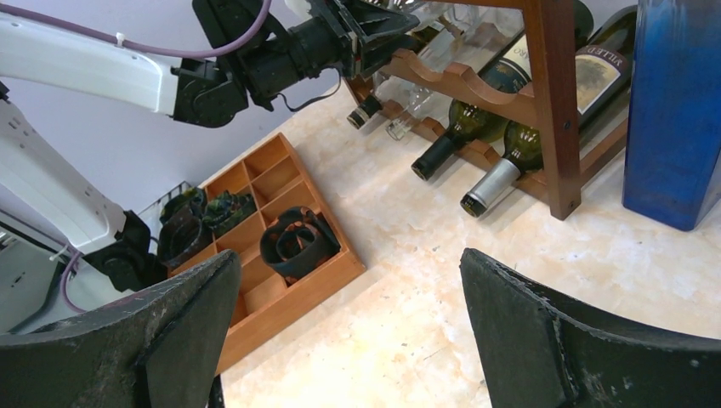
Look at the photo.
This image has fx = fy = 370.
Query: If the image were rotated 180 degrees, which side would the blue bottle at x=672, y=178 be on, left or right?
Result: left
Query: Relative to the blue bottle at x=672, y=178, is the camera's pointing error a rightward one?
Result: no
